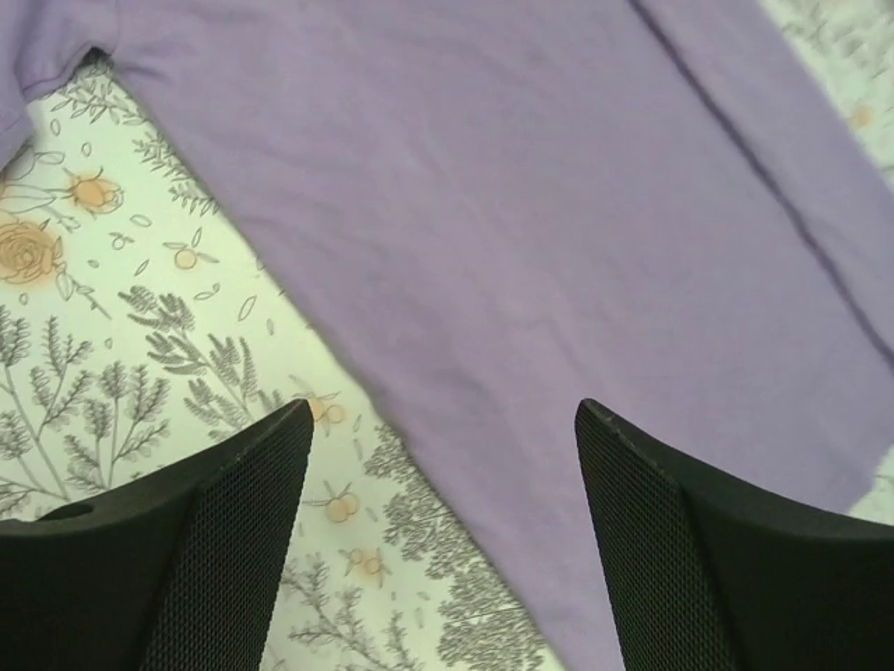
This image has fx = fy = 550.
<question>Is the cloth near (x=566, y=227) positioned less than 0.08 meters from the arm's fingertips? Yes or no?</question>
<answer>no</answer>
